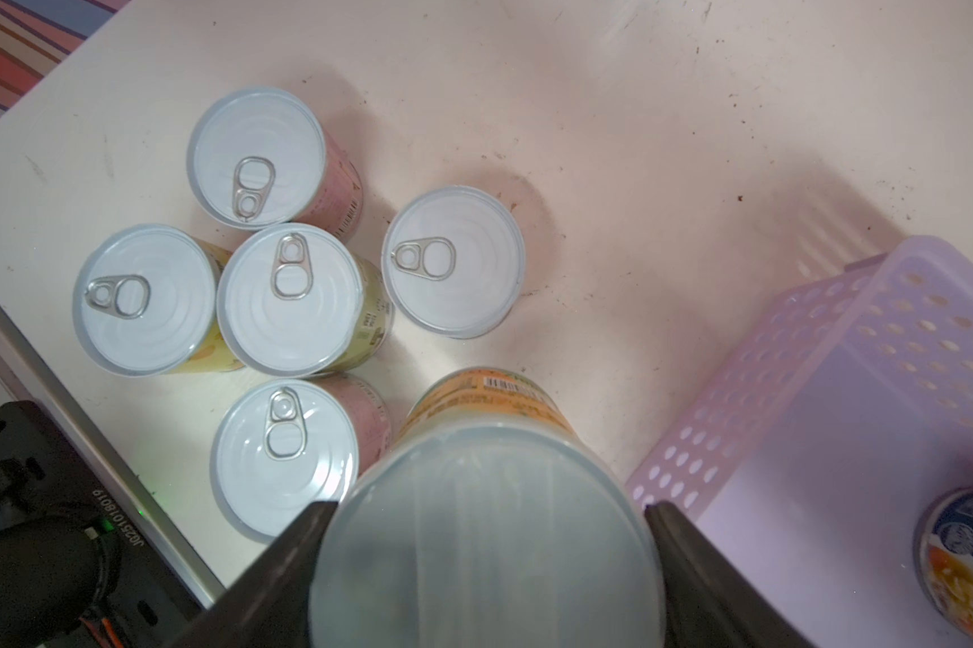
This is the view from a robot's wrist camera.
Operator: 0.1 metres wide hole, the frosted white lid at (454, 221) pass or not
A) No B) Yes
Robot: B)
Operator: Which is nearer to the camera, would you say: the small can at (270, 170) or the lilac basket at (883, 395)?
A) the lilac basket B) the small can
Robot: B)
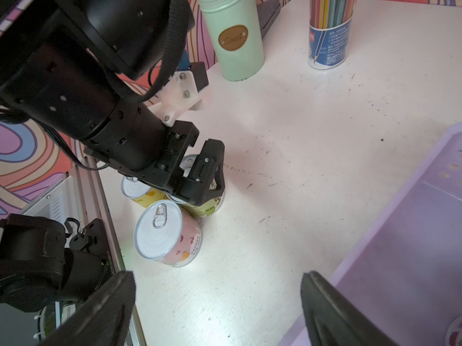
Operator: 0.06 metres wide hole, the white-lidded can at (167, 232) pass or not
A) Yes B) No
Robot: B)
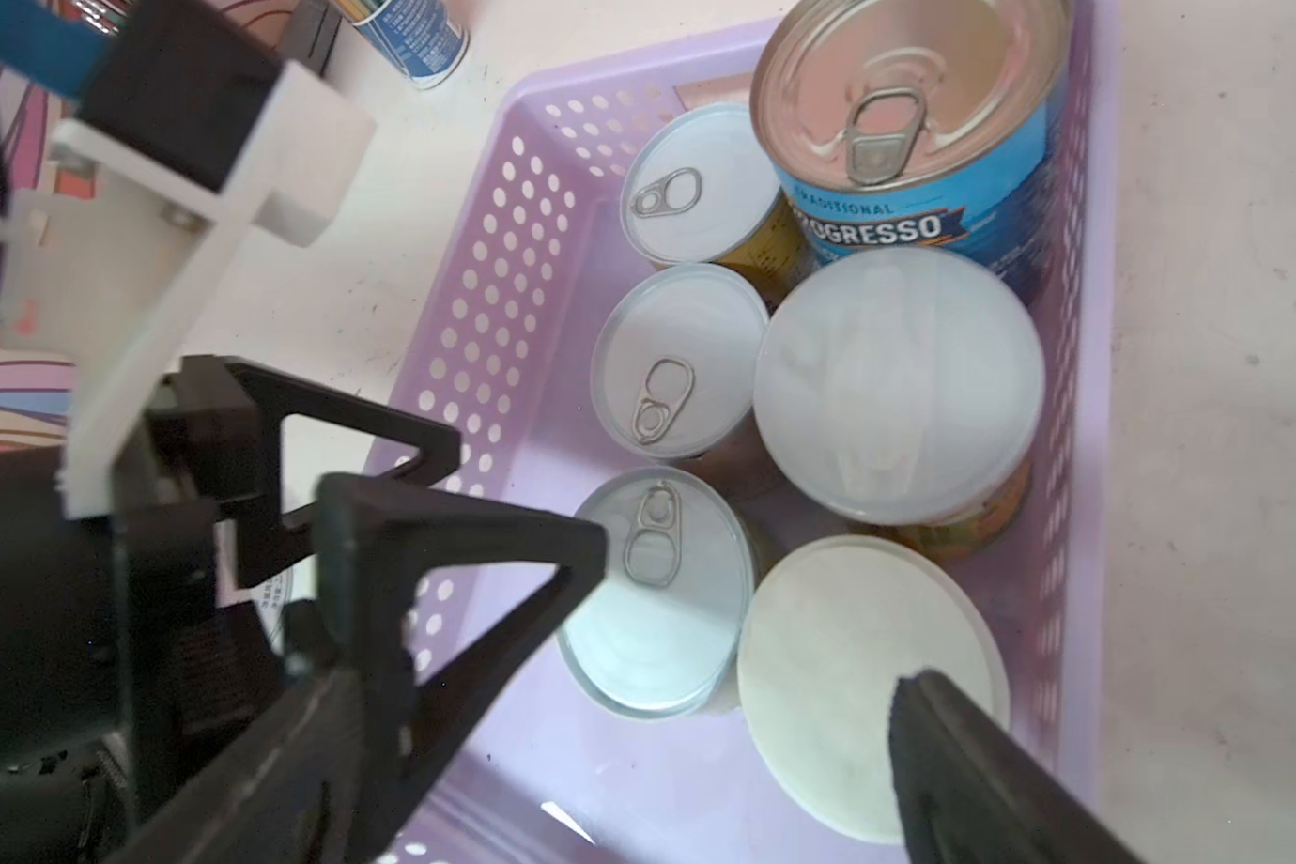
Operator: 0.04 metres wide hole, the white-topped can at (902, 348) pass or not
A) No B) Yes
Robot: A)
